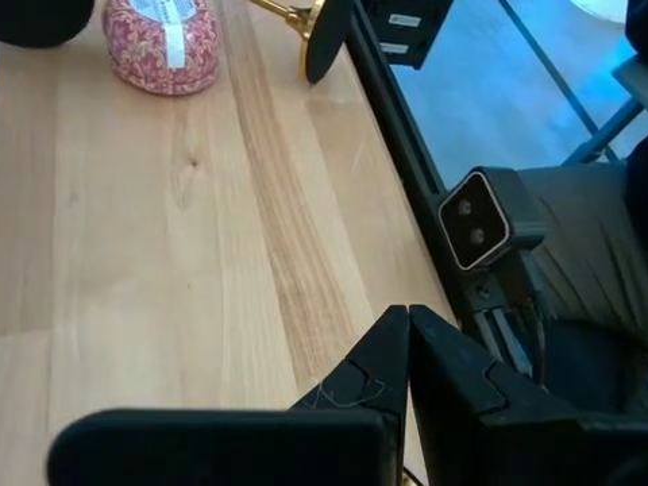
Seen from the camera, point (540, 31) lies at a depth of 233.7 centimetres.
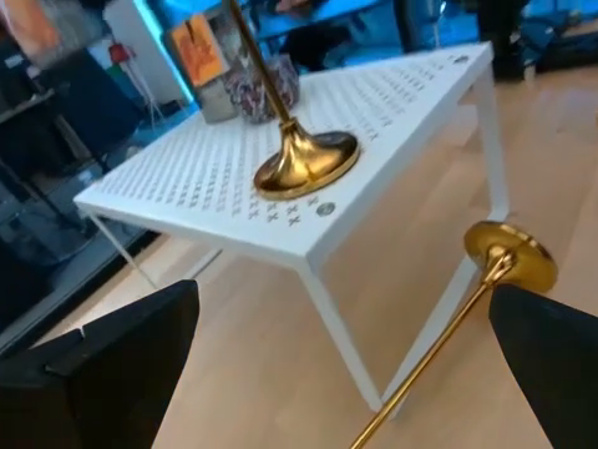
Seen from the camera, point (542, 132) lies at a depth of 45.2 centimetres.
